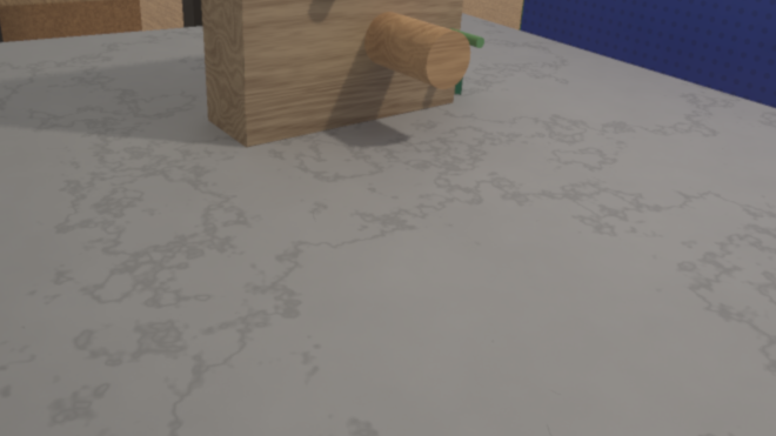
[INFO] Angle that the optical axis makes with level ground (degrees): 28
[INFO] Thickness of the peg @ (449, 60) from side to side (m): 0.039
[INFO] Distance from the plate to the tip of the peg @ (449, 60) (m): 0.067
